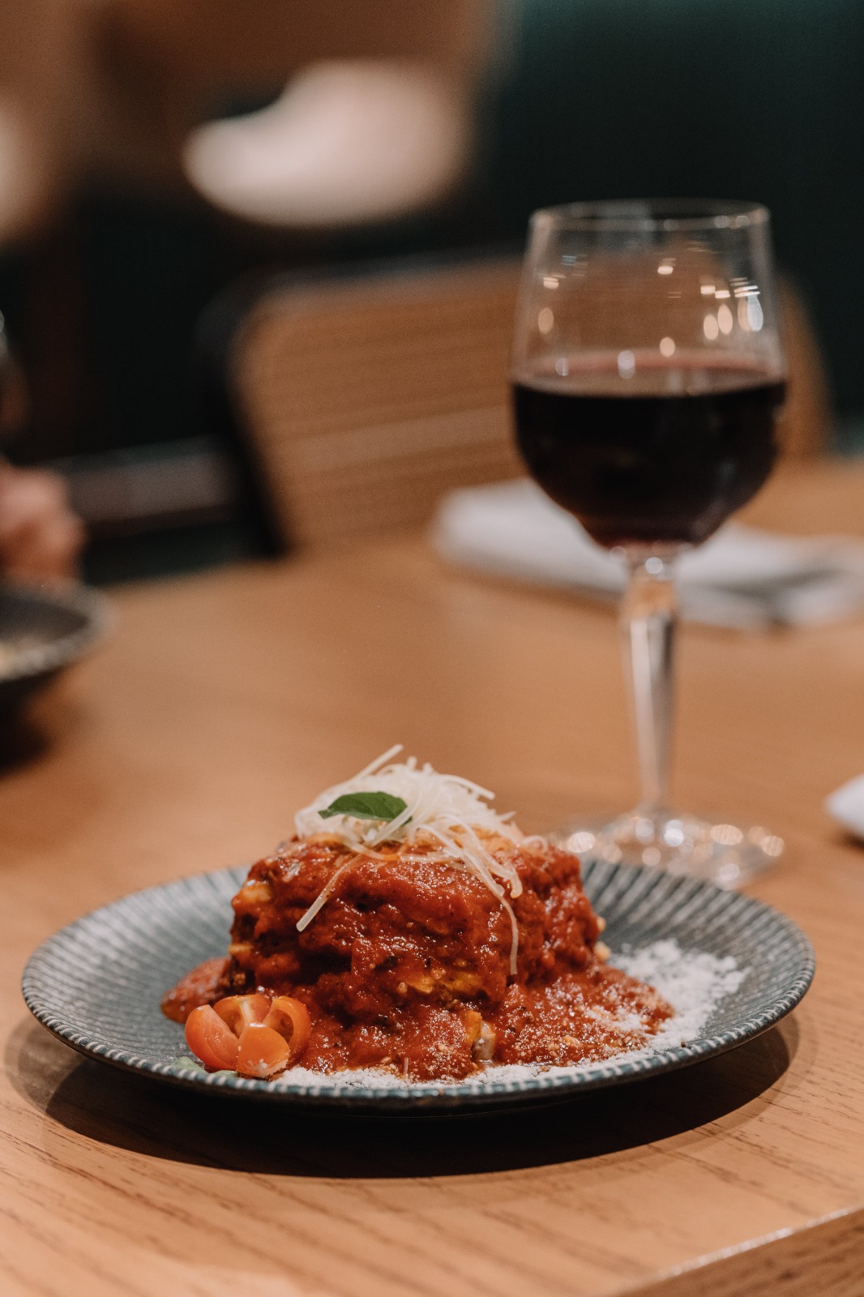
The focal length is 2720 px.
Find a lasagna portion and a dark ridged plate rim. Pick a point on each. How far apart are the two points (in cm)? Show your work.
Lasagna portion: at (412, 943), depth ~ 69.4 cm
Dark ridged plate rim: at (211, 894), depth ~ 80.0 cm
Difference in the image plane ~ 6.0 cm
Depth difference = 80.0 - 69.4 = 10.6 cm
Distance = sqrt(difference in the image plane**2 + depth difference**2) = sqrt(6.0**2 + 10.6**2) = 12.2 cm
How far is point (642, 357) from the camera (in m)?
0.89
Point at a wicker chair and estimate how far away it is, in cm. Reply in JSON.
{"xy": [410, 395], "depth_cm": 179.7}
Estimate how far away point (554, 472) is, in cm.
92.9
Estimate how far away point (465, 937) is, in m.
0.69
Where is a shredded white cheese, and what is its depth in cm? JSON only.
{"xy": [419, 824], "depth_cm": 70.8}
